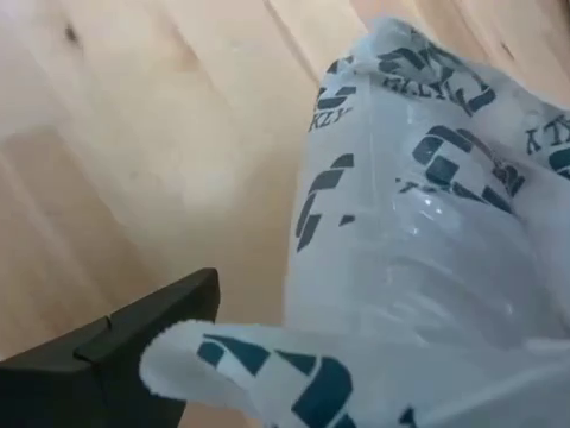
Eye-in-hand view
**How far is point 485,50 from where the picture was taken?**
0.214 meters

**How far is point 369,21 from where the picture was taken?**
0.182 meters

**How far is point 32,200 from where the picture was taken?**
0.112 meters

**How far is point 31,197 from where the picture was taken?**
0.112 meters

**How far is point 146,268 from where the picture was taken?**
0.118 meters

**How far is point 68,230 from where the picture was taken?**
0.113 meters

